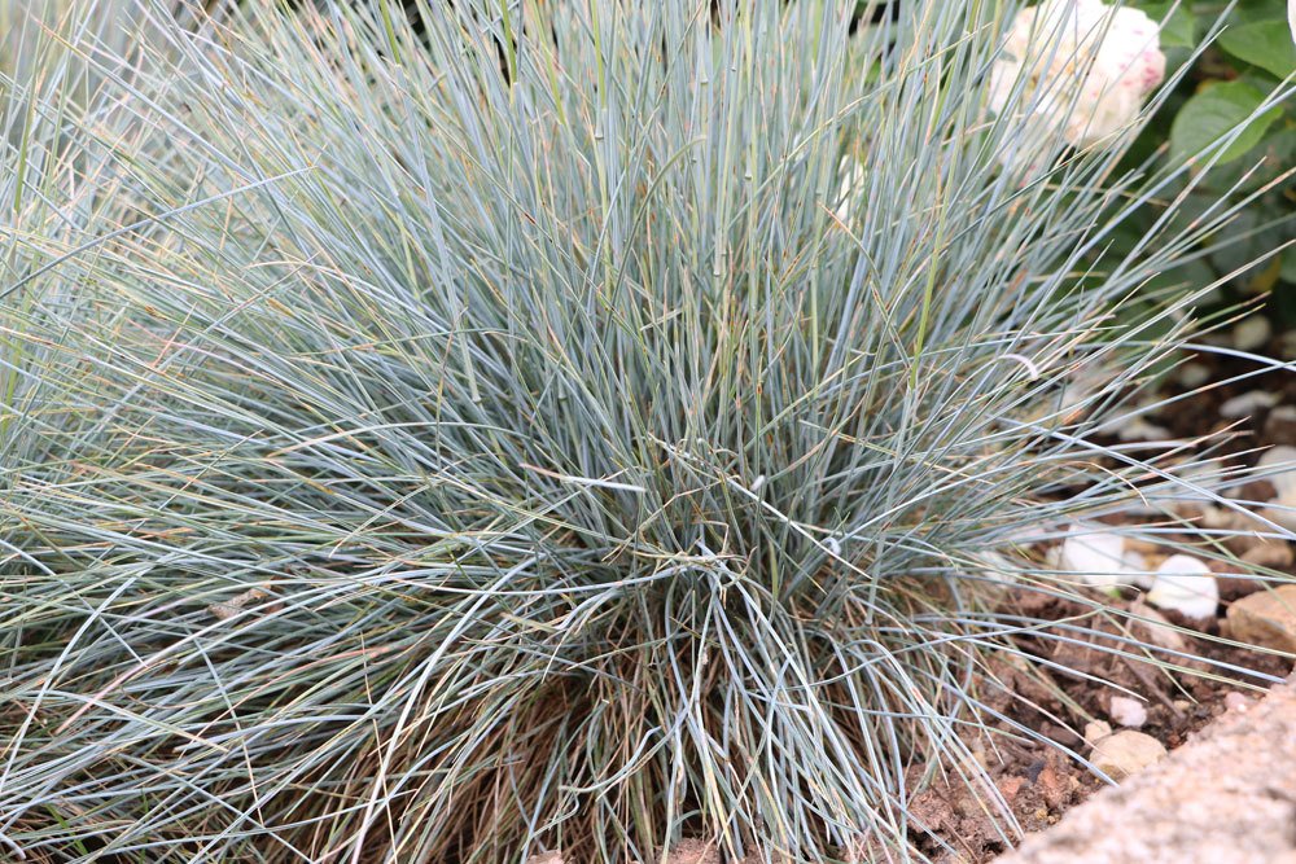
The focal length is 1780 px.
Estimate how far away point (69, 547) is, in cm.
59.9
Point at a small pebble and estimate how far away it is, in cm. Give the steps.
Position in the image: (1126, 754)
Endpoints: (1090, 761), (1164, 746)
Size in the image = √((1164 - 1090)² + (761 - 746)²) = 76 px
Actual size ≈ 2.6 cm
Distance from the camera = focal length × actual size / size in the image = 1780 × 2.6 / 76 = 60.9 cm
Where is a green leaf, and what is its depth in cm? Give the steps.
Position in the image: (1220, 121)
Endpoints: (1170, 140), (1278, 108)
Size in the image = √((1278 - 1170)² + (140 - 108)²) = 113 px
Actual size ≈ 4.4 cm
Distance from the camera = focal length × actual size / size in the image = 1780 × 4.4 / 113 = 69.3 cm
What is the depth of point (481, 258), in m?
0.60
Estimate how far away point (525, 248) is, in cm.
59.3
